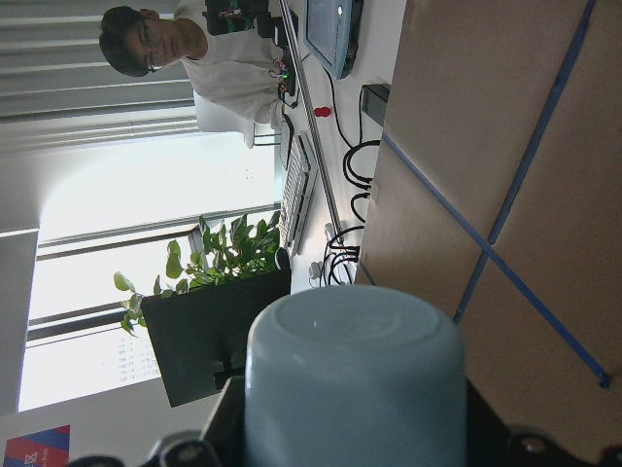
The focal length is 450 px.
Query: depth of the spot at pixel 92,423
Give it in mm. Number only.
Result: 2394
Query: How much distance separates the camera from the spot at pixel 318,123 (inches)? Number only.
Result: 41.7
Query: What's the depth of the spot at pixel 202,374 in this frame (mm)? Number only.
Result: 1144
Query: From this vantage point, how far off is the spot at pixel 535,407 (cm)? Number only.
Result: 43.1
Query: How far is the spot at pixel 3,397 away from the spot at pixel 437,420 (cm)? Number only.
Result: 317.3
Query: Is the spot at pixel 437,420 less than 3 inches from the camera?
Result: no
